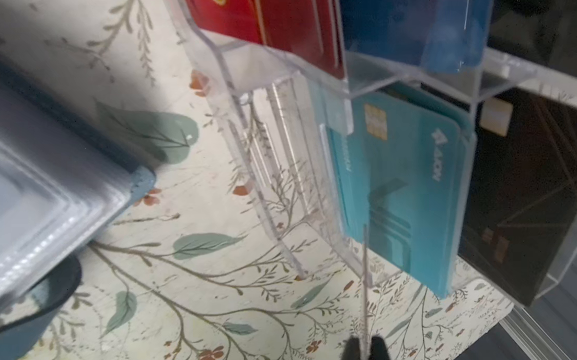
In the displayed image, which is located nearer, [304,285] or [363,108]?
[363,108]

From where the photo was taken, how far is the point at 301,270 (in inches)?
8.80

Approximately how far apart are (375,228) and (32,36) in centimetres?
12.3

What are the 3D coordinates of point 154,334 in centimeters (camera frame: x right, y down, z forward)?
(-6.4, 7.3, 20.2)

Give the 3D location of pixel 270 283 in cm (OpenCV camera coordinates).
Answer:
(-0.8, 5.7, 21.9)

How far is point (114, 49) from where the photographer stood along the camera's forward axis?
0.117 m

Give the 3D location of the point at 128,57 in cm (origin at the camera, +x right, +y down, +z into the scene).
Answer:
(-4.8, -3.6, 11.9)

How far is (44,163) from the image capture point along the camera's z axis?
99mm

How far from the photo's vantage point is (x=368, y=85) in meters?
0.093

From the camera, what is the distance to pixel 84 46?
0.114 metres

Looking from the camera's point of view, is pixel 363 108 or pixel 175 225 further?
pixel 175 225

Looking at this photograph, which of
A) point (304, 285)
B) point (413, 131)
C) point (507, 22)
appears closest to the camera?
point (507, 22)

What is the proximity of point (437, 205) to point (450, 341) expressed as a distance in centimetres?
47.1

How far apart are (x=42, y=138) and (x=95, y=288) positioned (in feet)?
0.278

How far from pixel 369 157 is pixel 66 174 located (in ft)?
0.276

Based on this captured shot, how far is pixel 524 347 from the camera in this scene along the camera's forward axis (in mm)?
577

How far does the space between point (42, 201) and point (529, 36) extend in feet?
0.403

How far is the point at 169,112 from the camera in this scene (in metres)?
0.135

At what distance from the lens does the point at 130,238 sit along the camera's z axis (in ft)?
0.527

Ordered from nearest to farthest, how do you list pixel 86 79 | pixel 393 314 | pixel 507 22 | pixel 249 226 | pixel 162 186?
pixel 507 22 → pixel 86 79 → pixel 162 186 → pixel 249 226 → pixel 393 314

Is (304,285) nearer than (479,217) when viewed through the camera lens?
No

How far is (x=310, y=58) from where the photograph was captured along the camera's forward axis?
0.089 m

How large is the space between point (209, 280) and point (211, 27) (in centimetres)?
12.7
